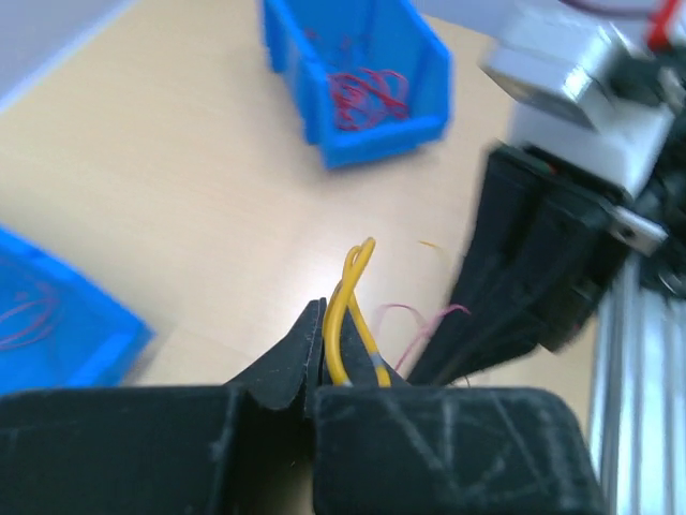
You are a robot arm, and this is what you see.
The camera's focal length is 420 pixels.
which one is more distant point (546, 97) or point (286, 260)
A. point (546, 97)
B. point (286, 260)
B. point (286, 260)
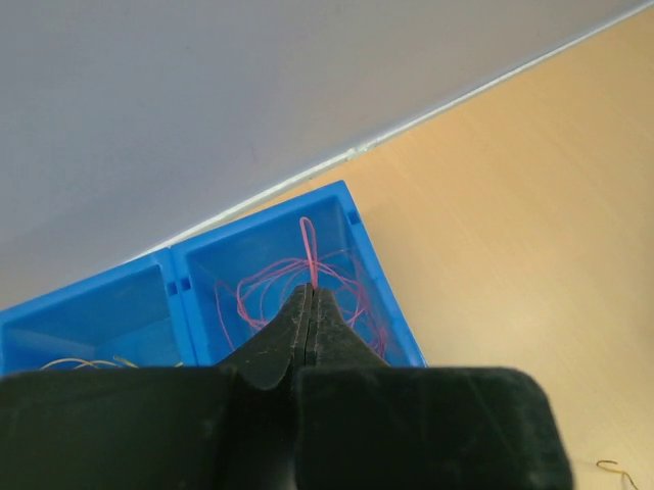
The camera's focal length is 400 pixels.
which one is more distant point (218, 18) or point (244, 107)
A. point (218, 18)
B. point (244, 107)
B. point (244, 107)
